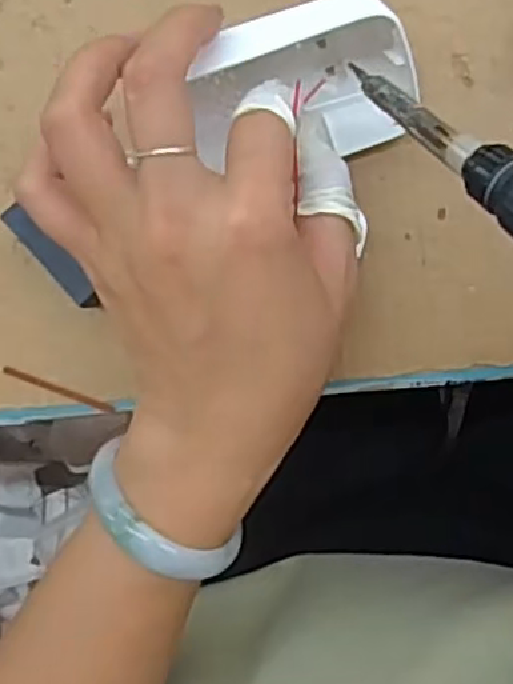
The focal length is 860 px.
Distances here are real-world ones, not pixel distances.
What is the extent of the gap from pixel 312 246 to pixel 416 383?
0.262 ft

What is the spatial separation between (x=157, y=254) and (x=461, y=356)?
0.439 feet

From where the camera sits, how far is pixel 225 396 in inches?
10.92

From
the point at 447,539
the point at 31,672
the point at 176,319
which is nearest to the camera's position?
the point at 176,319

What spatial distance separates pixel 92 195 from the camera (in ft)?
0.867

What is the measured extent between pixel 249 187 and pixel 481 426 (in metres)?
0.372

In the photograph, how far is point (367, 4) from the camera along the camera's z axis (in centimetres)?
28.2

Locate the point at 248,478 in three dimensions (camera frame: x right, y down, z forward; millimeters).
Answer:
(-2, 46, 298)

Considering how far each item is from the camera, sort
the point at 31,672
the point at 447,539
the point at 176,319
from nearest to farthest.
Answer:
the point at 176,319 < the point at 31,672 < the point at 447,539

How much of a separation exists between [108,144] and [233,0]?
0.120m

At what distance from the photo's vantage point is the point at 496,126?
324 mm

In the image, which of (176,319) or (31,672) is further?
(31,672)

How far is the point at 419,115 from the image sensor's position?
275mm

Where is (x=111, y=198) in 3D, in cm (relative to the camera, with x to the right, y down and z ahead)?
(-4.3, -4.4, 26.3)

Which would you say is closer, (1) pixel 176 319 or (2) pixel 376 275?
(1) pixel 176 319

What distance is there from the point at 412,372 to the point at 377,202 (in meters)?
0.069

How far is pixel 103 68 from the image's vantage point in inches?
10.38

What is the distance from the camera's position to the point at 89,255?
0.276 m

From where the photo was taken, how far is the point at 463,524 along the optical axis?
586 mm

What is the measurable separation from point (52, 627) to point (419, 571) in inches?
6.16

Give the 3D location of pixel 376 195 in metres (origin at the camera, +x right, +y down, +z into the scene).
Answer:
(0.048, -0.059, 0.334)

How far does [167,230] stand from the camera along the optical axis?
255mm
